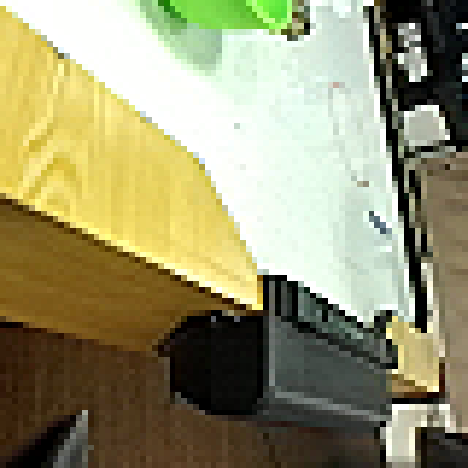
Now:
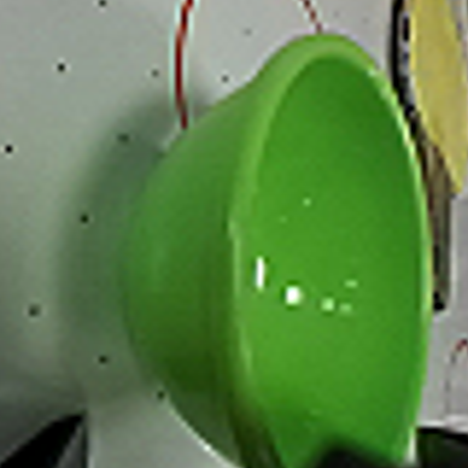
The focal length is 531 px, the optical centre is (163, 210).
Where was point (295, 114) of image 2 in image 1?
out of view
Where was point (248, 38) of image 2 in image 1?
out of view
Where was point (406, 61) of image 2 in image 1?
out of view
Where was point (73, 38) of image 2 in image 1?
out of view
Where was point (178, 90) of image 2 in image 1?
out of view
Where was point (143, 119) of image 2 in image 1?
out of view
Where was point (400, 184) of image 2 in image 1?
out of view
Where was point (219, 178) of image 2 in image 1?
out of view
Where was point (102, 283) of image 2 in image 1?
out of view
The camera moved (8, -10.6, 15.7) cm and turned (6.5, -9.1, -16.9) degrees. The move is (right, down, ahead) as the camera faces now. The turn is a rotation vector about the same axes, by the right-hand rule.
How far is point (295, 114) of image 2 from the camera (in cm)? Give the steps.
In image 1: out of view, so can't triangulate
Estimated depth ≈ 14.6 cm
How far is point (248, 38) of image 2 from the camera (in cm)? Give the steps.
In image 1: out of view, so can't triangulate
Estimated depth ≈ 19.6 cm
